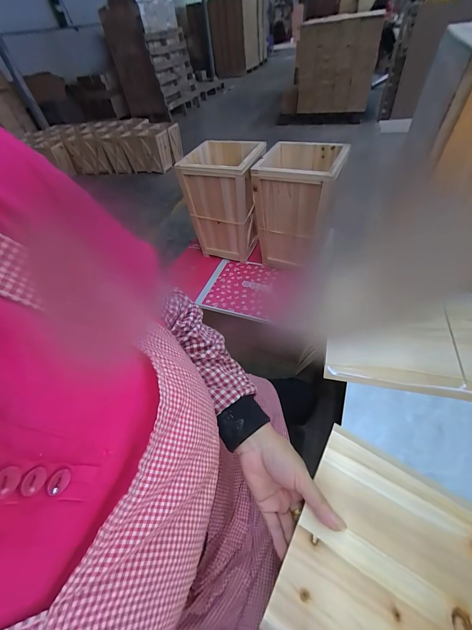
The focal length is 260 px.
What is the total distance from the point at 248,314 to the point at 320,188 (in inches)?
17.46

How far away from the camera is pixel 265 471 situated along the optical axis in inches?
12.52

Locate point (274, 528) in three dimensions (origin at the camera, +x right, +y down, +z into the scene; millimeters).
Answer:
(47, 260, 312)

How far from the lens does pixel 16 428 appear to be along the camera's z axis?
127 mm

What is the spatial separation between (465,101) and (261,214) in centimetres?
58.1

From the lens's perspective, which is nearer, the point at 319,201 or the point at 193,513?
the point at 193,513

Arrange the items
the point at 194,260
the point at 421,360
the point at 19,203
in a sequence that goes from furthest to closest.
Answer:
the point at 194,260, the point at 421,360, the point at 19,203

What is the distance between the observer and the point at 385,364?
0.413m

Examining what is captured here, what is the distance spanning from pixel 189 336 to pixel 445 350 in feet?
1.349

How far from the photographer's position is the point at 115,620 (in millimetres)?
150

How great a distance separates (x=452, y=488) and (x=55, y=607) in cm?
41.8

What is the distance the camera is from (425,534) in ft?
0.931

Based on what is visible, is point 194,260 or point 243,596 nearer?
point 243,596

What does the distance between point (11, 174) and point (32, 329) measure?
0.320 feet

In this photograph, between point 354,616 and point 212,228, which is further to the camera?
point 212,228

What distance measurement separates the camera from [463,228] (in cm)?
46.4

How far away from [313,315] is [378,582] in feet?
2.174

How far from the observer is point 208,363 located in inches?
14.02

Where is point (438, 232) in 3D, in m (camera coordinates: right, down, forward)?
(0.385, -0.157, 0.486)

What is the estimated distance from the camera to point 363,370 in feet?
1.368

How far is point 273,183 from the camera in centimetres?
75.9

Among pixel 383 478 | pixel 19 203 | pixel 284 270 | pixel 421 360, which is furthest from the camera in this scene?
pixel 284 270

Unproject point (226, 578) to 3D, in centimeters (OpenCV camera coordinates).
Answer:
(-1.3, 36.1, 35.2)
